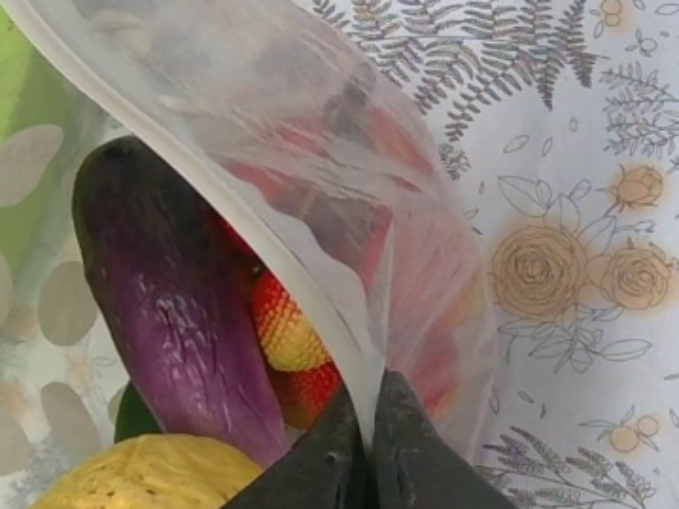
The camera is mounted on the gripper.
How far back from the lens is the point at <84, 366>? 360 mm.
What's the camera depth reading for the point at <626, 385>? About 331 mm from the camera.
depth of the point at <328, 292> 122 mm or so.
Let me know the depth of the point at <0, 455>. Maybe 358 mm.
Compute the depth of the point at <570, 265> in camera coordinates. That's 345 mm.
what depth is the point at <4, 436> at That's 359 mm.
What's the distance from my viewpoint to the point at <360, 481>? Estimated at 92 mm.
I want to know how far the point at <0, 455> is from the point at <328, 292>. About 289 mm apart.
